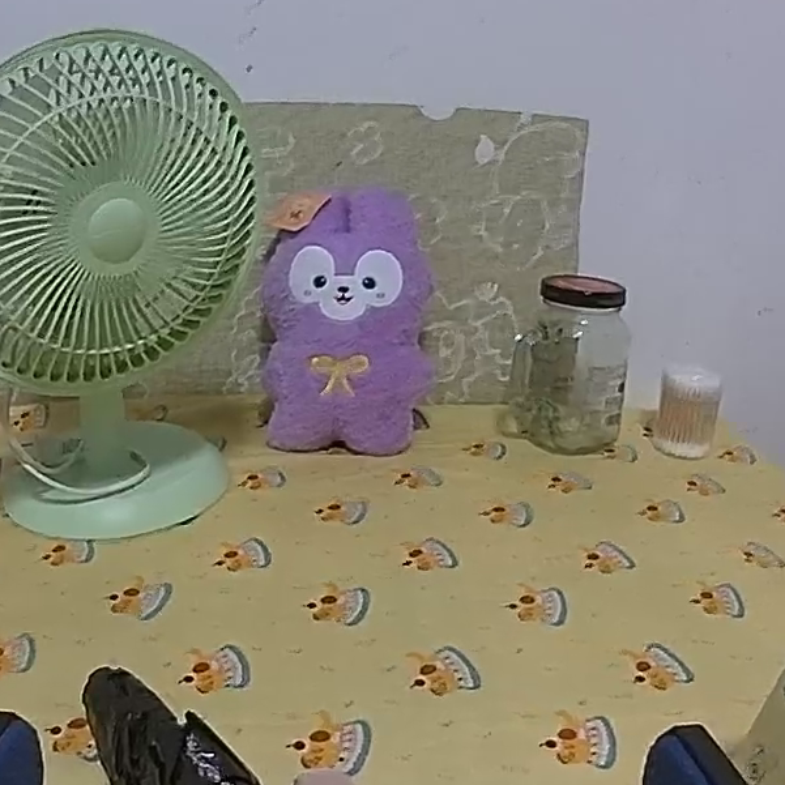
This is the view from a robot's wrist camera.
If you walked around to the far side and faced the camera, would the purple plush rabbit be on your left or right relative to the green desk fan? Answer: Left
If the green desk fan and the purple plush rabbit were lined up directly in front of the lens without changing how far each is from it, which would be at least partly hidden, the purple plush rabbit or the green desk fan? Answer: The purple plush rabbit
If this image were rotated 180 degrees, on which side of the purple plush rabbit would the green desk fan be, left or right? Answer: Right
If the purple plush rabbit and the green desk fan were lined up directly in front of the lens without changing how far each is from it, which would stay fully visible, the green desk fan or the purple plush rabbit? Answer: The green desk fan
